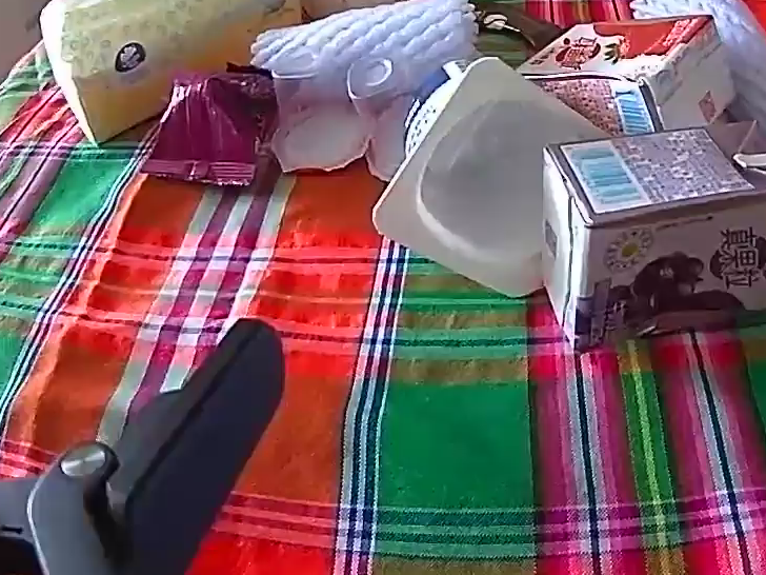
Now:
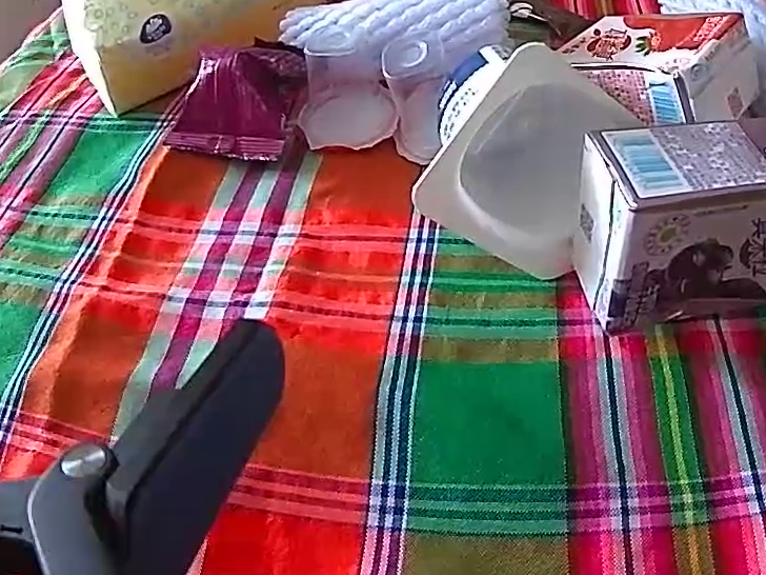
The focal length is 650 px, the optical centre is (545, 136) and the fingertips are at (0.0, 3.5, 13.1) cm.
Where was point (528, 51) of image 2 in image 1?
[482, 66]
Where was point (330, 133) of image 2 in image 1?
[303, 155]
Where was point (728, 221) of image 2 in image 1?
[694, 233]
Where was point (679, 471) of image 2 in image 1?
[651, 491]
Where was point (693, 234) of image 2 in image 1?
[657, 248]
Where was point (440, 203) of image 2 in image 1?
[401, 224]
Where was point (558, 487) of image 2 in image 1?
[525, 509]
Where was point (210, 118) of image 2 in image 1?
[185, 144]
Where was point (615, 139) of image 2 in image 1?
[573, 153]
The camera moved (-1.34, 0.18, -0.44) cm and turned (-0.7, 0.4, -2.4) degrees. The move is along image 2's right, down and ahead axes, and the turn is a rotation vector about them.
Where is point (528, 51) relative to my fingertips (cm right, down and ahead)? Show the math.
Match in image 1: (482, 66)
Lens distortion: small
Without the rotation = (482, 66) rotated by (0.7, -0.4, 2.4) degrees = (480, 55)
Disparity in x = 480 - 528 = -48 px
Pixels from centre = 480 - 545 = -65 px
Depth = (focal length * move right - pixels from centre * move ahead) / disparity = (650 * (-1.34) - (-65) * (-0.44)) / (-48) = (-871 - 28.6) / (-48) = -899.6 / (-48) = 18.7 cm
Right of the camera = (x - centre x) * depth / focal length = (528 - 545) * 18.7 / 650 = -0.5 cm
Down from the camera = (y - centre y) * depth / focal length = (51 - 136) * 18.7 / 650 = -2.4 cm
From the fingertips = (right, down, depth) - fingertips = (-0.5, -2.4, 18.7) - (0.0, 3.5, 13.1) = (-0.5, -5.9, 5.6) cm
If I closed now, would that point be between the fingertips? no
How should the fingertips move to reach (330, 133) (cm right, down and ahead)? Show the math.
Match in image 1: (303, 155)
Lens distortion: too large to triangulate
Estimated depth ≈ 25.7 cm
Right of the camera ≈ -8.8 cm
Down from the camera ≈ -0.1 cm
From the fingertips = (right, down, depth) - fingertips = (-8.8, -0.1, 25.7) - (0.0, 3.5, 13.1) = (-8.8, -3.6, 12.6) cm
If I closed now, would that point be between the fingertips? no
